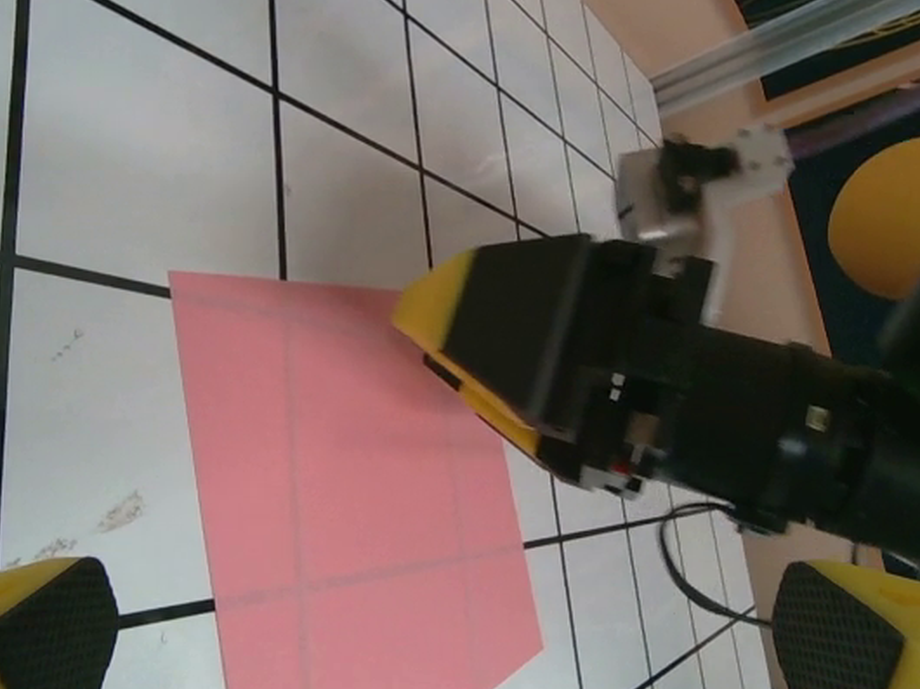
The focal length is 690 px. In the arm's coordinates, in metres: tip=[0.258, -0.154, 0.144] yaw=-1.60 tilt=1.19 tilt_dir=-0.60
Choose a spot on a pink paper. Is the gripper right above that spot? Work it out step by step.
Pink paper: pixel (370, 575)
Going straight down, the gripper lands at: (4, 615)
Offset right in the image ≈ 0.131 m
Offset up in the image ≈ 0.022 m
Image right, in the arm's axes = (cos(yaw), sin(yaw)) = (cos(-1.60), sin(-1.60)) = (-0.029, -1.000)
Image up, in the arm's axes = (-sin(yaw), cos(yaw)) = (1.000, -0.029)
Move = offset right × image right + offset up × image up = 0.131 × (-0.029, -1.000) + 0.022 × (1.000, -0.029) = (0.018, -0.132) m
Target = tip + move = (0.258, -0.154) + (0.018, -0.132) = (0.276, -0.286) m
Distance to move = √(0.018² + (-0.132)²) = 0.133 m
Lined up (within 0.02 m)? 0.133 ≥ 0.02, so no
